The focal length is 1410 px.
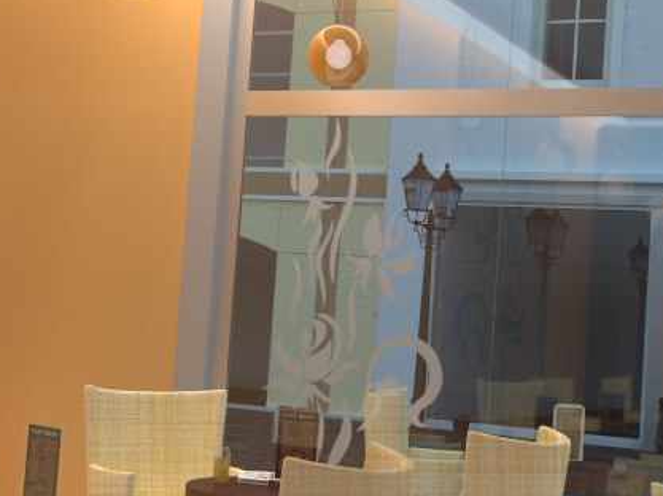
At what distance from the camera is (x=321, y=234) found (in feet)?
25.4

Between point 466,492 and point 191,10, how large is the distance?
3930mm

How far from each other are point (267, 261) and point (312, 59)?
5.17 ft

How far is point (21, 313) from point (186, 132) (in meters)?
1.74

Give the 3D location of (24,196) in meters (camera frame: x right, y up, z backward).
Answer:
(-1.46, 0.25, -6.68)

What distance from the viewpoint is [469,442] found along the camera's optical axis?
497 centimetres

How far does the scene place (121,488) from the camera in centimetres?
594

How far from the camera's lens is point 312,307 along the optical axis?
304 inches

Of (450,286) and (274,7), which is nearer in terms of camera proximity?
(450,286)

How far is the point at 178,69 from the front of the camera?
788cm

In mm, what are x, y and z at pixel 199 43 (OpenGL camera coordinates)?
(-756, 1172, -8060)

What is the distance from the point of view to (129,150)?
24.5ft

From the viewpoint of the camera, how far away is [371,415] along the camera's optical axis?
752 cm

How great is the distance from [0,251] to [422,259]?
7.27 feet

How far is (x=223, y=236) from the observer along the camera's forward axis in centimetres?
798

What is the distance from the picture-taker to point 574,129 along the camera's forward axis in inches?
282

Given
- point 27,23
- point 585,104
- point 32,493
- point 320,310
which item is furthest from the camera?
point 320,310

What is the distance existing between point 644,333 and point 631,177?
78cm

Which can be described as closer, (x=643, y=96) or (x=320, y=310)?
(x=643, y=96)

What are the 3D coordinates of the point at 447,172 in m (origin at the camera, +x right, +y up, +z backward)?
(0.61, 0.40, -7.45)

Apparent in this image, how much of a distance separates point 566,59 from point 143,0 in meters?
2.26

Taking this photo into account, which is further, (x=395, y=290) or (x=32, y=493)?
(x=395, y=290)

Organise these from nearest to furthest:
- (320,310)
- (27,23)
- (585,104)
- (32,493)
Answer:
(32,493), (27,23), (585,104), (320,310)
